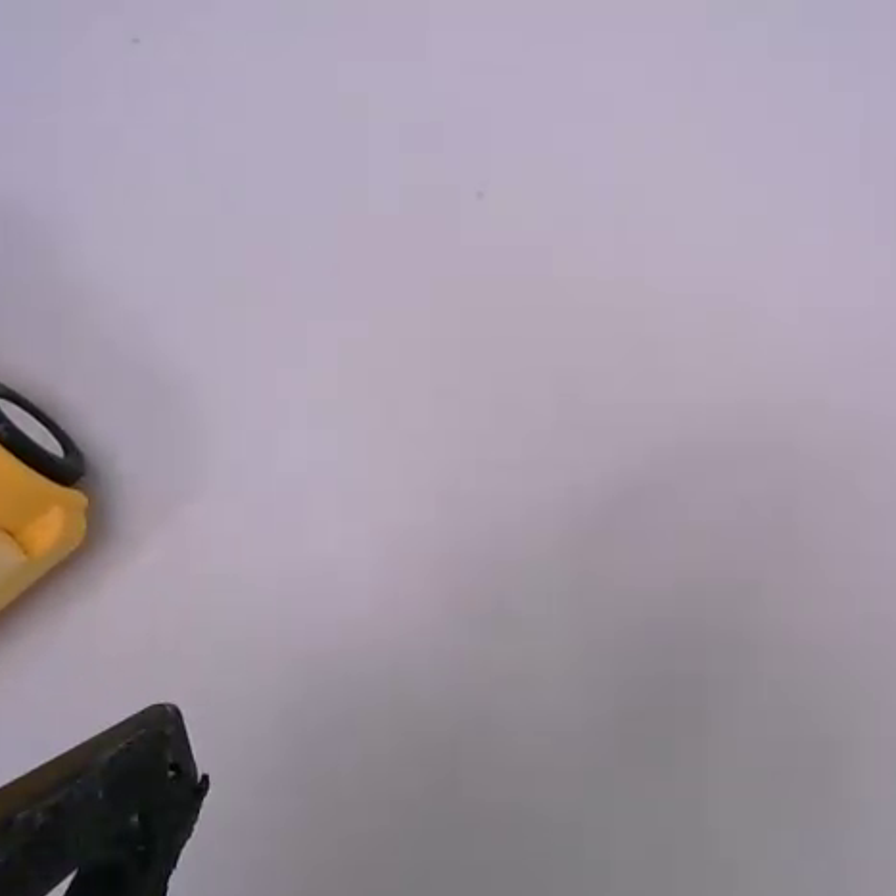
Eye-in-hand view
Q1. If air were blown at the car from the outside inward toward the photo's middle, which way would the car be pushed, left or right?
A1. right

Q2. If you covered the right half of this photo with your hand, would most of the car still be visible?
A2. yes

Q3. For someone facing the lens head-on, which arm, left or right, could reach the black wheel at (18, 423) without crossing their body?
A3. right

